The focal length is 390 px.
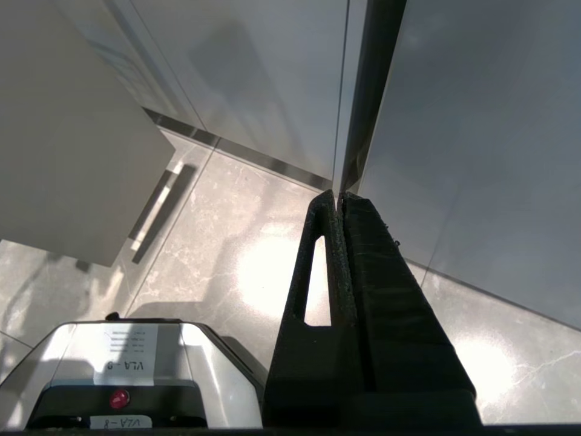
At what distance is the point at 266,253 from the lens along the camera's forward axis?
803mm

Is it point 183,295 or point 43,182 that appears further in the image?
point 183,295

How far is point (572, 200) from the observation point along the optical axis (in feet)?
1.272

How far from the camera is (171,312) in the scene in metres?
0.803

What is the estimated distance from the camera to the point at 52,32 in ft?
1.558

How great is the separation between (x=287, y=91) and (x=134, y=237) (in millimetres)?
475

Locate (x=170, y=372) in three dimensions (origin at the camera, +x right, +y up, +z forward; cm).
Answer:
(-19.8, -25.4, 64.3)

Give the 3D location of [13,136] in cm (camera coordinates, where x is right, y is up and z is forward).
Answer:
(-34.0, 10.0, 48.7)

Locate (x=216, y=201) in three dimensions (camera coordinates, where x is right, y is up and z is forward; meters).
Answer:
(-0.157, 0.034, 0.831)

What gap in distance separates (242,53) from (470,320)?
0.638m

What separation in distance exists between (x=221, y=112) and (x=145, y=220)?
0.290 m

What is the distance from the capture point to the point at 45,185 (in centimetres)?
56.1

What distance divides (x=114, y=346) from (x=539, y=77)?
2.249 feet

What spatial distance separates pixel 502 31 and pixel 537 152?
0.138m

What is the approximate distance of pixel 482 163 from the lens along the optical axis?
0.413 metres

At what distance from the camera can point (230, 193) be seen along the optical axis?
832 mm

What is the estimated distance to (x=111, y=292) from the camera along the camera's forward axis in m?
0.813

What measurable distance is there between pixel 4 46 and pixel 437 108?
18.34 inches

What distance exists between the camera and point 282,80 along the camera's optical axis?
56.2 centimetres

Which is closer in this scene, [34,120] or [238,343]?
[34,120]
